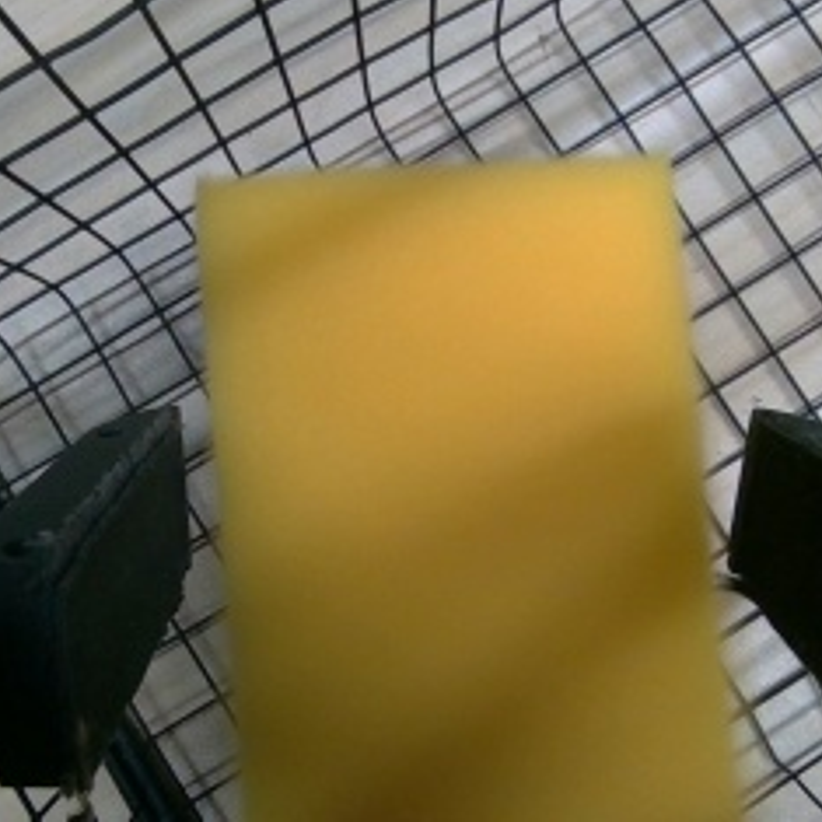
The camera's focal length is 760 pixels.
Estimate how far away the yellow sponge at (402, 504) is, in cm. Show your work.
Physical size: about 6.5 cm
Edge pixels: (224, 518), (699, 481)
Size in pixels = sqrt((699 - 224)^2 + (518 - 481)^2) = 476 px
Depth = focal length * physical size / size in pixels = 760 * 6.5 / 476 = 10.4 cm
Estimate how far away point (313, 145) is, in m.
0.141
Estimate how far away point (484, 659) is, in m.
0.103
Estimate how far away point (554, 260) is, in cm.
10.9
